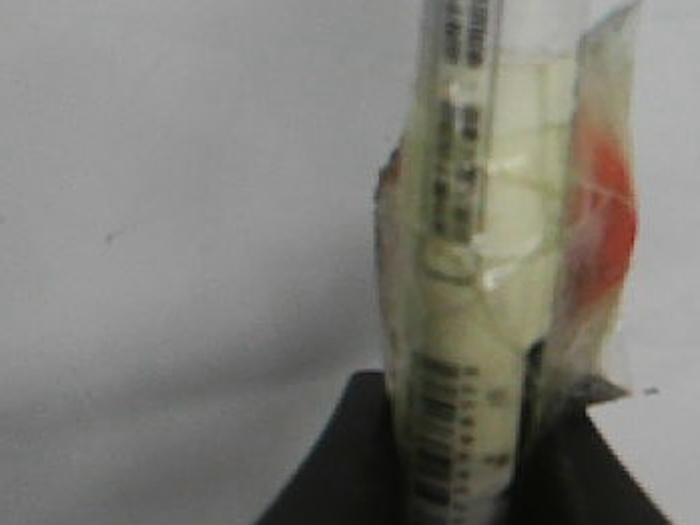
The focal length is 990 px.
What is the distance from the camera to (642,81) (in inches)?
6.71

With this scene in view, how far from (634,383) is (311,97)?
0.305 feet

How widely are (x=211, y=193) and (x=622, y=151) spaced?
9.4 centimetres

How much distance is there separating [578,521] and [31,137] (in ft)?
0.399

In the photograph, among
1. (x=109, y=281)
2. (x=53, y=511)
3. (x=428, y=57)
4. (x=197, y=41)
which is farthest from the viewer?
(x=53, y=511)

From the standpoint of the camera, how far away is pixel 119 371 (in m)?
0.197

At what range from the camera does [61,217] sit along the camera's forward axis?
0.180 metres

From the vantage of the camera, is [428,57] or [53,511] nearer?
[428,57]

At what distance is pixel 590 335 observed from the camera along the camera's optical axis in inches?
4.15

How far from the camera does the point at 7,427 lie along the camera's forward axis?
0.202 meters

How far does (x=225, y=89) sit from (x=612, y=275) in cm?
8.6

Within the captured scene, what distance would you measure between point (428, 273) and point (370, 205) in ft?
0.298

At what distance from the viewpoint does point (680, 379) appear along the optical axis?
0.207m

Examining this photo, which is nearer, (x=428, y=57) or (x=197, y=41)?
(x=428, y=57)

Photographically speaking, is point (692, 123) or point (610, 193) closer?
point (610, 193)

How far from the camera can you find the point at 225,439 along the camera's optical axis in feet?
0.681

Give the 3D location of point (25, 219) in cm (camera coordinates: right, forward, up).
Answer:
(-5.6, 18.0, 0.8)

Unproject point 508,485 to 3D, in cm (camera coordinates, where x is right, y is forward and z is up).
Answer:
(1.6, 9.9, -2.2)

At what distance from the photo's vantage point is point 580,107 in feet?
0.307

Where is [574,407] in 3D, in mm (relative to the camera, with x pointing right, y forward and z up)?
(24, 104, -15)

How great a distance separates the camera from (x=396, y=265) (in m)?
0.097

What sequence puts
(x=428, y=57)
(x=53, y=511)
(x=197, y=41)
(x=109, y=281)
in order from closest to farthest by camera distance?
(x=428, y=57) < (x=197, y=41) < (x=109, y=281) < (x=53, y=511)

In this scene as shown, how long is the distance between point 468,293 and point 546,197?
0.011 metres
